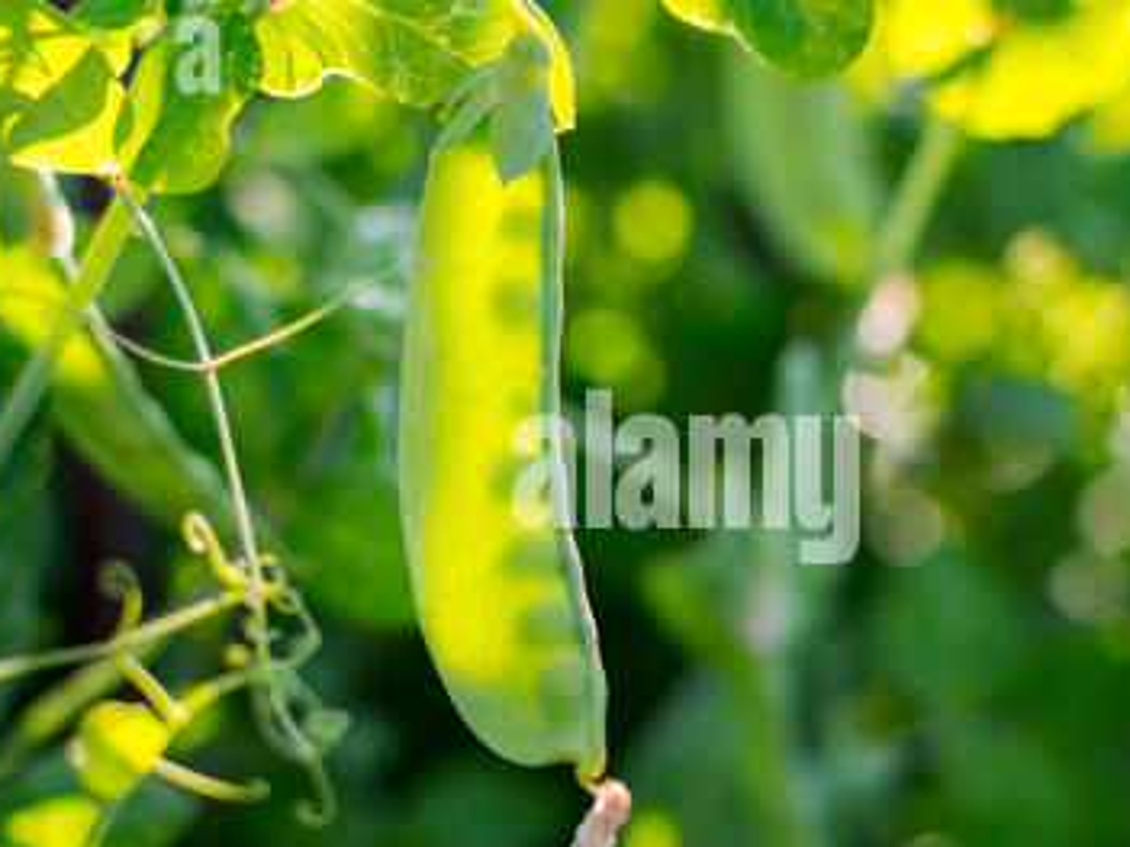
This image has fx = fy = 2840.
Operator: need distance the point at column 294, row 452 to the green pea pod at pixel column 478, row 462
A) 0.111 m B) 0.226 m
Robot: A)
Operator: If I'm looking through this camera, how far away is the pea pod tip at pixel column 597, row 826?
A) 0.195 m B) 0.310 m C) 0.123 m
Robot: B)
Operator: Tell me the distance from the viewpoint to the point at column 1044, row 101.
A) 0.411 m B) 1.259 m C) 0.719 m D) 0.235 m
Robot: A)
